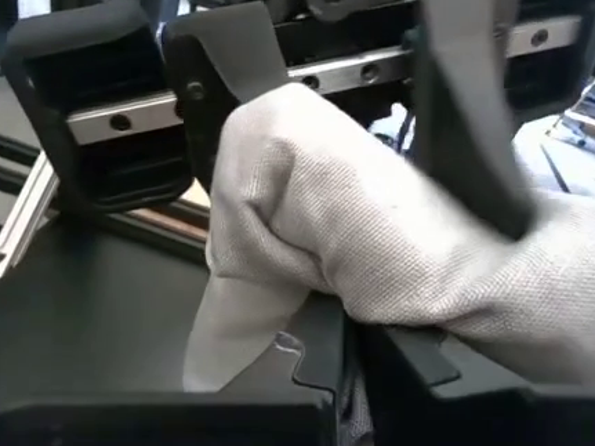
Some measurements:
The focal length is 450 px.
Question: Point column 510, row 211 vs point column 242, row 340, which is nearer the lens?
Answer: point column 510, row 211

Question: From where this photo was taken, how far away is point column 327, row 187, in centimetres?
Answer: 8.8

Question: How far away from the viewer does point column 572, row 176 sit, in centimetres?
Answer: 337.4

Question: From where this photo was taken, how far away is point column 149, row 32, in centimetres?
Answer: 12.8

